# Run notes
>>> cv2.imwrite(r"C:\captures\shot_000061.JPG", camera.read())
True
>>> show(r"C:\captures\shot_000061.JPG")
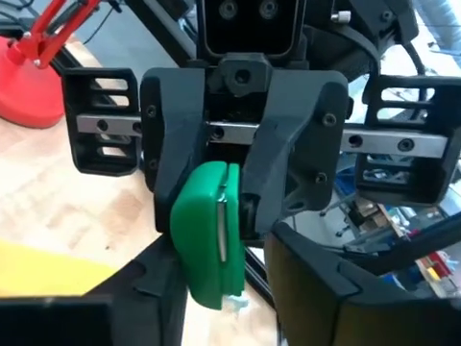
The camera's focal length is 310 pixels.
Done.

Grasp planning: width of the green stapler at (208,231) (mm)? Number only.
17
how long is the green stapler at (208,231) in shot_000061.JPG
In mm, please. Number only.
40
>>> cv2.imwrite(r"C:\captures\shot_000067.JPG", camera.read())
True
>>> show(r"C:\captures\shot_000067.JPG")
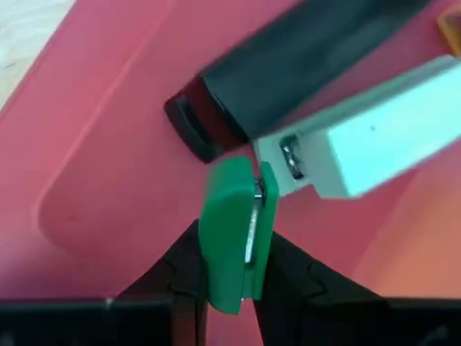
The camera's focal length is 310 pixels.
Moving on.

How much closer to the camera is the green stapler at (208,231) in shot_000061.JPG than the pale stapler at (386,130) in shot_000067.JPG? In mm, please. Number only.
41
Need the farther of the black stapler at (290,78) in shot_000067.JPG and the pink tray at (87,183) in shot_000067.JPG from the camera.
pink tray
